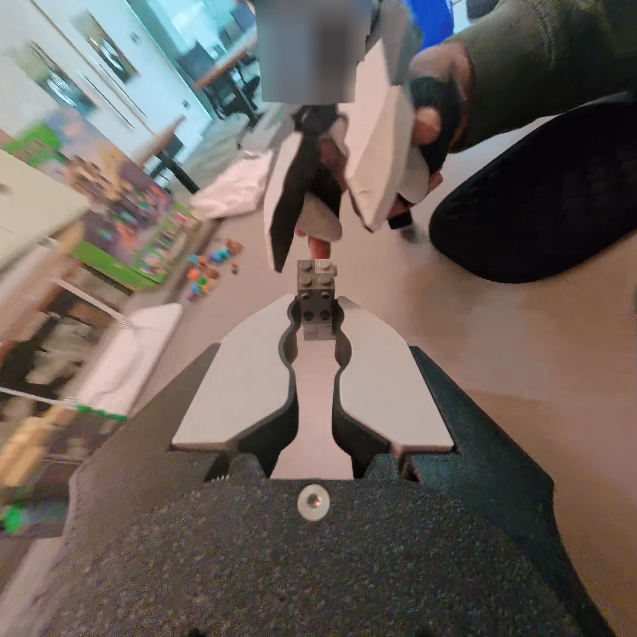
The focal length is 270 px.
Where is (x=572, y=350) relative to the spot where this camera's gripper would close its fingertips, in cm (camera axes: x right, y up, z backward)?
(15.9, -2.9, -2.2)

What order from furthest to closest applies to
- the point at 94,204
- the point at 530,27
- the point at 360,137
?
the point at 94,204, the point at 530,27, the point at 360,137

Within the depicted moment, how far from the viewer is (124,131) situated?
4.21m

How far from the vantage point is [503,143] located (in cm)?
27.9

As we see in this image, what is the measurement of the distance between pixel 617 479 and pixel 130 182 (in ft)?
2.34

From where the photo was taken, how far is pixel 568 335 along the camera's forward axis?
170mm

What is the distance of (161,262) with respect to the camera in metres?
0.53

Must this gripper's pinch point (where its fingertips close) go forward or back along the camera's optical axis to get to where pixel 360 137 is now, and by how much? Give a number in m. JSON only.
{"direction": "back", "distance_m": 0.036}

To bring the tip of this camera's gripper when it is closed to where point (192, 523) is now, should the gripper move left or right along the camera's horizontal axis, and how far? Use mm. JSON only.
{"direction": "left", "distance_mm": 20}

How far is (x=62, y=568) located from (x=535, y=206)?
295mm

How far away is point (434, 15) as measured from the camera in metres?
0.38

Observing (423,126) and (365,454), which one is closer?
(365,454)

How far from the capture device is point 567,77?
178 mm

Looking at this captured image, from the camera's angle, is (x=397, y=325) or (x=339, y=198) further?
(x=397, y=325)

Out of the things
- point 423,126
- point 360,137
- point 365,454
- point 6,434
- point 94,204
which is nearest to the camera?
point 365,454

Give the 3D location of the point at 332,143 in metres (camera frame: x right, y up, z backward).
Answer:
(0.009, 0.116, -0.177)

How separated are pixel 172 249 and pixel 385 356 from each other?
588 millimetres

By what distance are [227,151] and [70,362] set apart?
3201 millimetres

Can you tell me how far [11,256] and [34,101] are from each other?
17.085 feet

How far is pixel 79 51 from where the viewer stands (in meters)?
3.72

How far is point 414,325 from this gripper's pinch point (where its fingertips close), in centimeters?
11.7

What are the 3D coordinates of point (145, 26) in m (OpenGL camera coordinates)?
(-2.848, 4.805, -4.391)

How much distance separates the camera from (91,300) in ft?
1.32

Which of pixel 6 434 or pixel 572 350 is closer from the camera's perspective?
pixel 572 350

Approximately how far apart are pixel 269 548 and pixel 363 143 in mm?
126

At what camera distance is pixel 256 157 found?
0.68 m

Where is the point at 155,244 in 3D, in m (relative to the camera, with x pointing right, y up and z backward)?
(-0.323, 0.146, -0.529)
